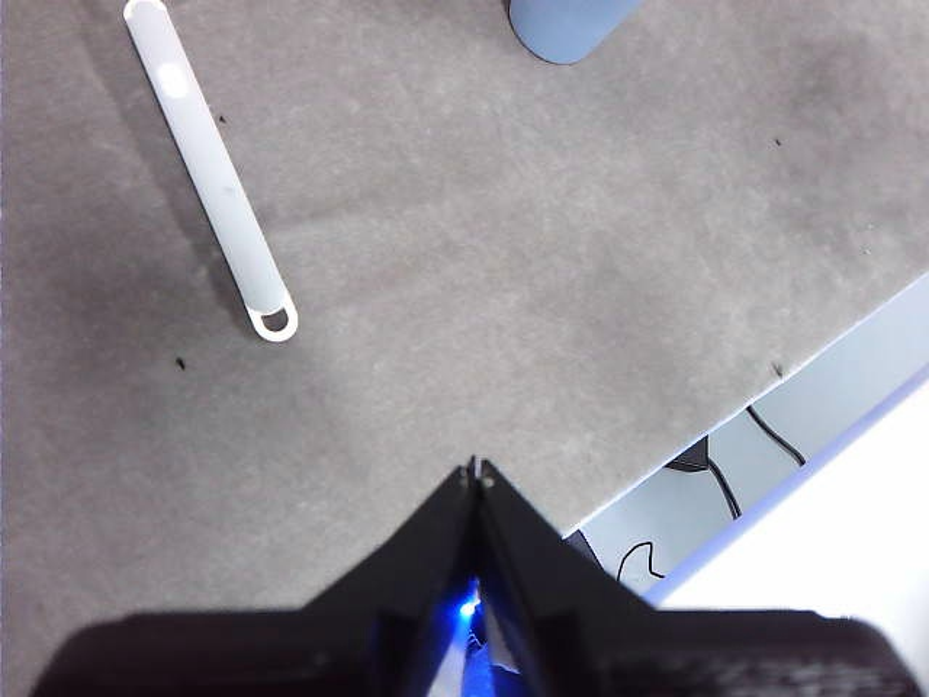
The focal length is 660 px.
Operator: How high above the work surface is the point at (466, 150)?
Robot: around 0.000 metres
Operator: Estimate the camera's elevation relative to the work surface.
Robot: around 0.291 metres
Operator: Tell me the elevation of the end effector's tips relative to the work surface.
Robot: around 0.164 metres
